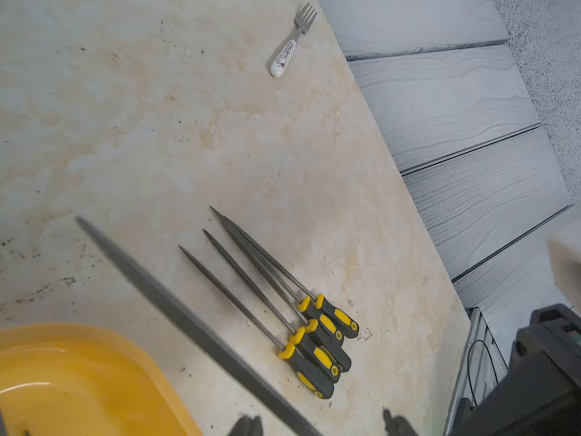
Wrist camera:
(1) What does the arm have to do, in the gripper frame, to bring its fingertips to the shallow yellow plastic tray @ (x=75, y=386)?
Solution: left by 12.5 cm; down by 5.6 cm; forward by 5.7 cm
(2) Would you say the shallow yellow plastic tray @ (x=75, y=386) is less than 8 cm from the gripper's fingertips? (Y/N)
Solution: N
